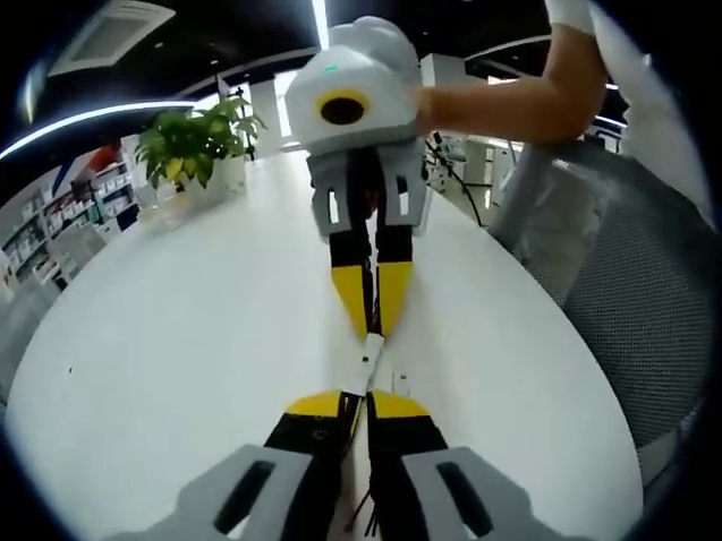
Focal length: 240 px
Question: I want the depth gap: how far behind the surface at column 338, row 75 is the round white table @ column 169, row 338, in cm? Just the number.
Answer: 9.6

Question: How much distance separates the camera from the white JST connector @ column 367, row 363, in cm? Just the number.
Answer: 14.7

Question: Estimate the distance that separates the round white table @ column 169, row 338 and the white JST connector @ column 367, row 363. Measure in cm. Just the number.
Answer: 19.8

